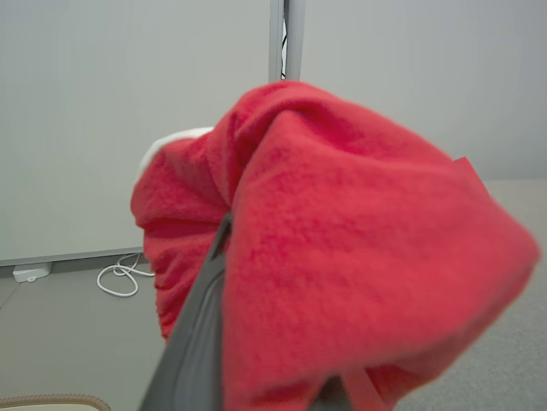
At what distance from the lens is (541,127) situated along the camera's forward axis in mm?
899

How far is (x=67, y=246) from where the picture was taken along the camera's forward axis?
0.737 m

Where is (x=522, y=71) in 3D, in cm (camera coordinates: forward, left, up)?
(78.6, -68.7, 36.9)

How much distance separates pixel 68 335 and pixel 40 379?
105mm

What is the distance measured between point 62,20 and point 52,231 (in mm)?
523

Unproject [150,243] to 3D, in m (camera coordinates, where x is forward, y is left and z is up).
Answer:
(0.115, 0.053, -0.016)

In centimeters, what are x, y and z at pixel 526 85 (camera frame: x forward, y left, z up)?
(81.1, -71.7, 34.1)

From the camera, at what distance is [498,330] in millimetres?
241

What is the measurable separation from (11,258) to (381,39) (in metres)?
1.144

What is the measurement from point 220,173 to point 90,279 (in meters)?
0.891

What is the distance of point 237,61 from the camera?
0.624 m

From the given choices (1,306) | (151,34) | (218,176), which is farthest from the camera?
(1,306)

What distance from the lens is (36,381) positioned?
0.514 m

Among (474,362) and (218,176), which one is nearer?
(218,176)

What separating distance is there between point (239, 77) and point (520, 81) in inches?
31.13

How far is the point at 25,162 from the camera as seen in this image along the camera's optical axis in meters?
0.610

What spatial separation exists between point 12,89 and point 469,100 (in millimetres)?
1141

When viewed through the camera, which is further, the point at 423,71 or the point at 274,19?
the point at 423,71

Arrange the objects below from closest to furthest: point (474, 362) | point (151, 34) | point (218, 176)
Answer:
point (218, 176) < point (474, 362) < point (151, 34)

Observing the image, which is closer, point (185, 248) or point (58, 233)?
point (185, 248)

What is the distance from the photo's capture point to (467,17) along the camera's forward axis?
27.01 inches

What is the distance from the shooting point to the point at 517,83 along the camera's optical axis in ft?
2.631

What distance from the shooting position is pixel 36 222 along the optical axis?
2.241 ft
